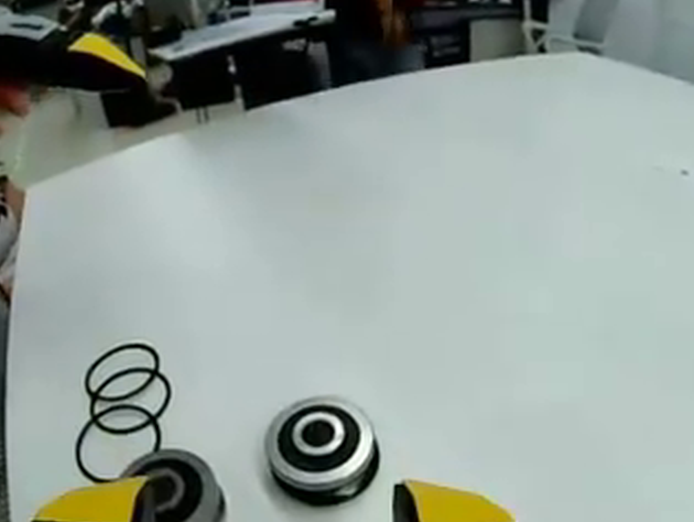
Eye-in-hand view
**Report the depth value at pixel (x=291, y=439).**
164 mm

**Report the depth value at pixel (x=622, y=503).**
145 mm

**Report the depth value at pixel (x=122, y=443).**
184 mm

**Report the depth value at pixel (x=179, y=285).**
283 mm

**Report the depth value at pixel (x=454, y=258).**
289 mm

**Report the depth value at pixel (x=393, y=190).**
371 mm

